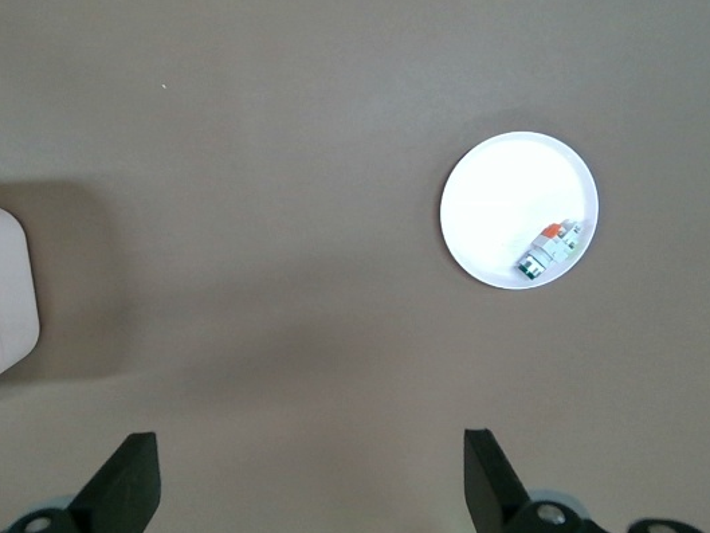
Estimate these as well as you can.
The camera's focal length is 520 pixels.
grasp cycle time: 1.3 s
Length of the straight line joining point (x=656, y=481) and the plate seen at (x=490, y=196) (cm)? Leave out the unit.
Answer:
43.6
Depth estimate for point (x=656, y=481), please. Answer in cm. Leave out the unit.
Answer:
68.6
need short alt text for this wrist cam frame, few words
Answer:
Gripper over a nearly bare tabletop
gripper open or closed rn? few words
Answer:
Open, fingers apart
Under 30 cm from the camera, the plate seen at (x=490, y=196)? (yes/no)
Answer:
No
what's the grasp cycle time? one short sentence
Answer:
The grasp cycle time is 1.3 s.
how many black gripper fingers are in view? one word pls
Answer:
Two
